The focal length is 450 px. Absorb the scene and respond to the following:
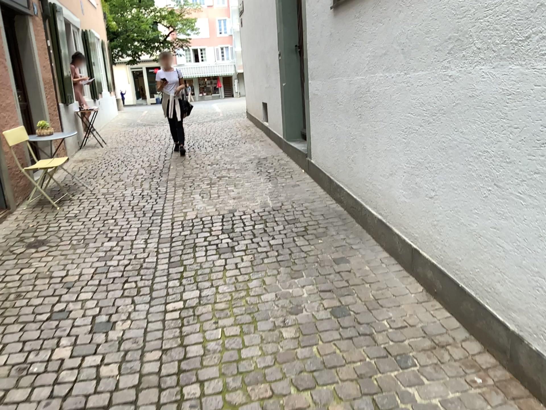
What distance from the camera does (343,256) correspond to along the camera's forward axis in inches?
124

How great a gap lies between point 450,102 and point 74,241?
3.08 meters

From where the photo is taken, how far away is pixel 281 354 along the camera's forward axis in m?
2.17

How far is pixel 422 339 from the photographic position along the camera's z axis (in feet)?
7.16

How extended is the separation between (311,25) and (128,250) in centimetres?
288

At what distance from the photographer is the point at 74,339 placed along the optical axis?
8.00 ft

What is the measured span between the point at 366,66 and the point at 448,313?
178cm

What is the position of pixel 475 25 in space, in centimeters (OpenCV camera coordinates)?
(89, -77, 195)

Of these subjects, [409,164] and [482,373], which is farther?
[409,164]

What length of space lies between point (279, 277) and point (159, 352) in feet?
3.09

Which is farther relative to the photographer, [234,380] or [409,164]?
[409,164]

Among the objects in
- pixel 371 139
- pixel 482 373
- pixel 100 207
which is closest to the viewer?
pixel 482 373

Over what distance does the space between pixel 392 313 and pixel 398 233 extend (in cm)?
68

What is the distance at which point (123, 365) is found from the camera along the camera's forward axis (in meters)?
2.20

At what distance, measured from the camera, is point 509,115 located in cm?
178

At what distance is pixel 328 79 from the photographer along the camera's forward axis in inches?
167

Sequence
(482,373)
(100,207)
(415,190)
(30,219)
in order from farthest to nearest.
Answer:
(100,207)
(30,219)
(415,190)
(482,373)

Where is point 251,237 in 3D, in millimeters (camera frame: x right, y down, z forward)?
(-135, 257, 3670)

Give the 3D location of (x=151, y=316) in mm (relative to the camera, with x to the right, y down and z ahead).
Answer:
(-677, 641, 2629)

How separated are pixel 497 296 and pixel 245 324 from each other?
1240 millimetres

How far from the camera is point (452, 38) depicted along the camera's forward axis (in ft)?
6.98

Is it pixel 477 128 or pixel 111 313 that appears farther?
pixel 111 313

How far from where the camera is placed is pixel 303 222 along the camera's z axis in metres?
3.89
